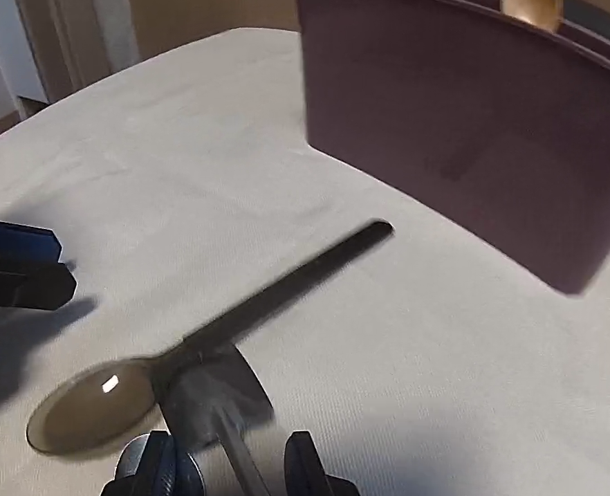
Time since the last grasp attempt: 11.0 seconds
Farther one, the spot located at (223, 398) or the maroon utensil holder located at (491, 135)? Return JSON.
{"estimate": "maroon utensil holder"}

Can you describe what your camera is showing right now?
I see a table with a pale, off-white covering, and a dark maroon container standing on its far right side. A spoon with a long dark handle is in front of me, along with a grey tool that has a flat, wide head. Dark gripper parts show along the bottom edge, and a dark blue and black object juts in from the left.

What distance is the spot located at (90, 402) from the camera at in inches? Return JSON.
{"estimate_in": 4.8}

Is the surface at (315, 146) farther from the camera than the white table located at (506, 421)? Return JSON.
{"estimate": true}

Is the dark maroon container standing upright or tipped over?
The maroon container is standing upright.

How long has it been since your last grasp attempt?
It has been 11.0 seconds since my last grasp attempt.

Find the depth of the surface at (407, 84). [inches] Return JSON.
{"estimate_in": 7.0}

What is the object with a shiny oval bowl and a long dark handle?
A spoon

